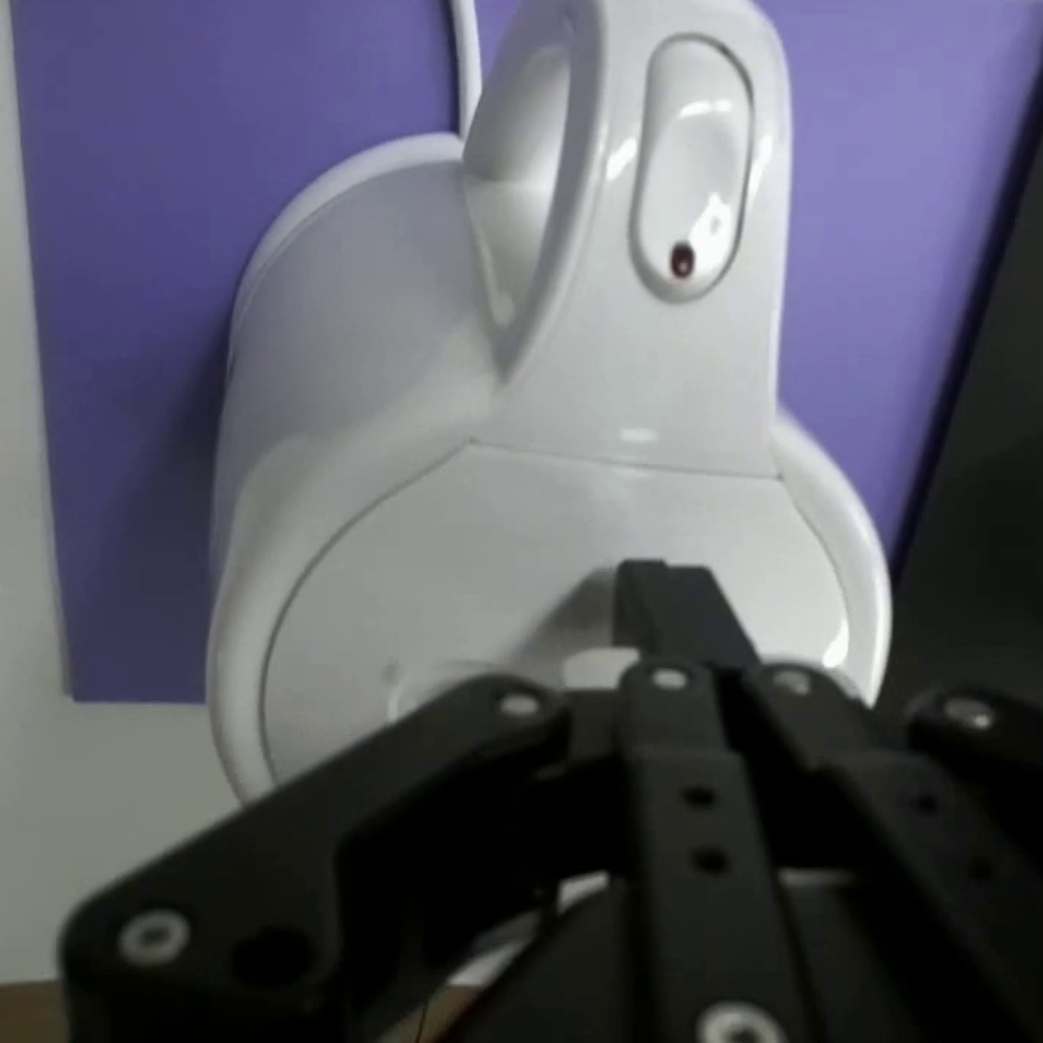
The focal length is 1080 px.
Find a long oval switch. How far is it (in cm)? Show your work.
Pixel: (699, 144)
Edge pixels: (679, 300), (707, 42)
Apparent size = sqrt((707 - 679)^2 + (300 - 42)^2) = 260 px
Physical size ≈ 3.8 cm
Depth = focal length * physical size / apparent size = 1080 * 3.8 / 260 = 15.8 cm
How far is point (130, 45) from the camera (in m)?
0.289
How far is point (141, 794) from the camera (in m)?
0.415
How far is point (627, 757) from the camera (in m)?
0.108
